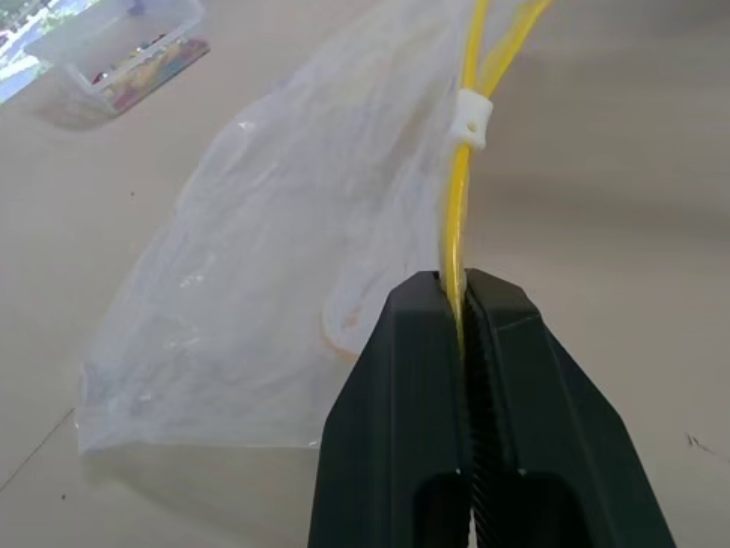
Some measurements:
Query: What's the z-distance of pixel (404, 342) from the camera?
Result: About 74 mm.
Query: What's the distance from my viewpoint to pixel (666, 529)?
Result: About 56 mm.
Query: camera to pixel (115, 408) distance pls
Result: About 185 mm.
Query: is pixel (486, 369) further away than 30 mm from cam
(Y/N)
Result: Y.
Query: which is nearer, pixel (100, 122) or pixel (119, 319)
Result: Pixel (119, 319).
Query: Tell me the distance between the camera and pixel (91, 389).
Result: About 194 mm.
Query: Kindly provide the distance between pixel (91, 389) and pixel (404, 342).
Result: About 154 mm.
Query: Find the distance between pixel (100, 122) and pixel (115, 408).
Result: About 241 mm.
